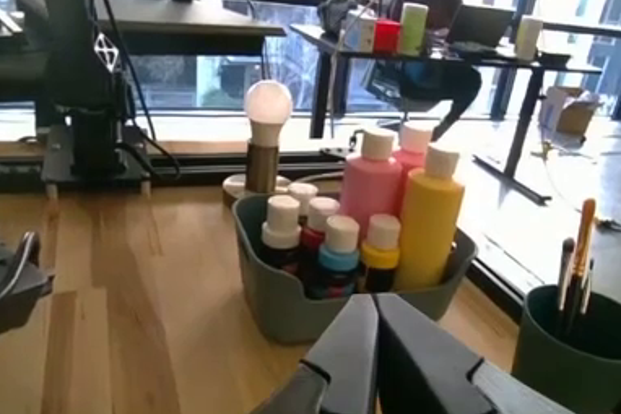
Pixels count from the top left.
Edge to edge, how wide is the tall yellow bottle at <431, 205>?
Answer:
47 mm
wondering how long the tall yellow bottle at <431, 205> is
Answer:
125 mm
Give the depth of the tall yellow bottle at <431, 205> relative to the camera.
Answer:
432 mm
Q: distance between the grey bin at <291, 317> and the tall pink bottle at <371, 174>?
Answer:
135 mm
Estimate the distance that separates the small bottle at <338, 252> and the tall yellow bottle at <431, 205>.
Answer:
85 mm
